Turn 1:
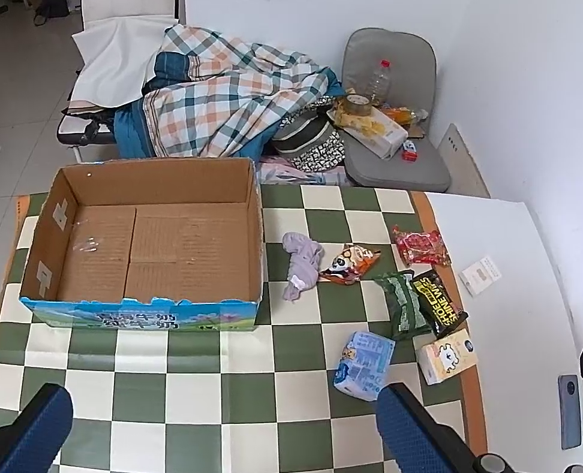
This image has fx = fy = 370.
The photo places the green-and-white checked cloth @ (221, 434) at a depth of 17 inches.
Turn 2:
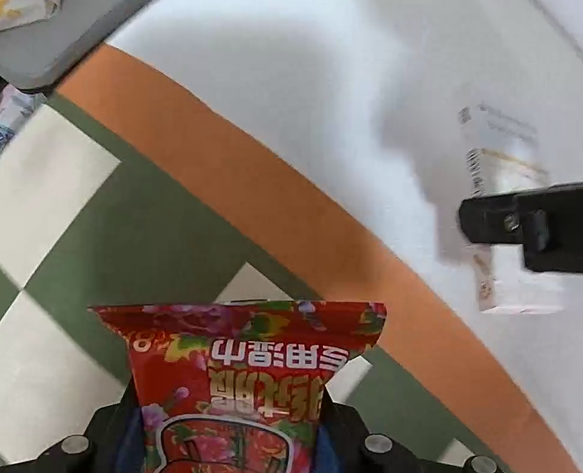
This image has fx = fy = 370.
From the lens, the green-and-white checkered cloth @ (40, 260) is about 6 inches away.
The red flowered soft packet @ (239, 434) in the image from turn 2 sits 3 inches from the camera.
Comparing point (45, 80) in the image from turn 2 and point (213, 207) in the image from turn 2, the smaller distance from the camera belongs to point (213, 207) in the image from turn 2.
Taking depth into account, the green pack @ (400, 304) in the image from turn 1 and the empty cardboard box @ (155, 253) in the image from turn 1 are 16 inches apart.
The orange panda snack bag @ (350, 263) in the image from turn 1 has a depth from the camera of 24 inches.
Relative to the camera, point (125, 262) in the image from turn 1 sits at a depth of 22 inches.
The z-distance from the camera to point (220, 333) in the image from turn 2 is 4 inches.
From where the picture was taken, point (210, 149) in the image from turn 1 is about 44 inches away.
